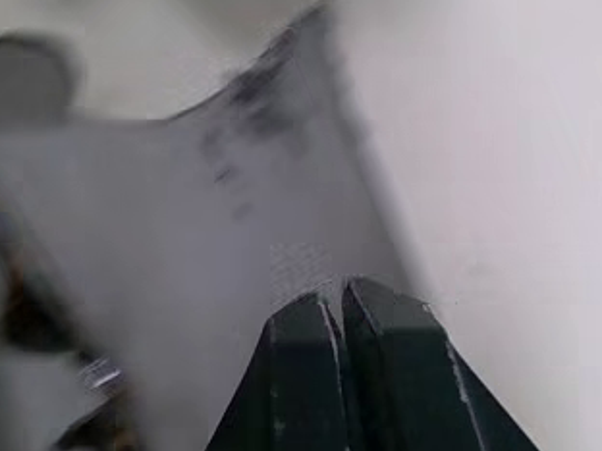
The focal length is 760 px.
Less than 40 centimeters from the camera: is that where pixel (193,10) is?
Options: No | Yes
Yes
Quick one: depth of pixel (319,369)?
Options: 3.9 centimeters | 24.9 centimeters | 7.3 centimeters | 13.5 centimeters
7.3 centimeters
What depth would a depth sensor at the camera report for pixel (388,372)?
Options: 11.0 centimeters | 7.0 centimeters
7.0 centimeters
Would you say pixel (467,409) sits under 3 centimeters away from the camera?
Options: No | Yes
No
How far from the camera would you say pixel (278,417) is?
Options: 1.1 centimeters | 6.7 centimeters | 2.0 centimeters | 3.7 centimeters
6.7 centimeters
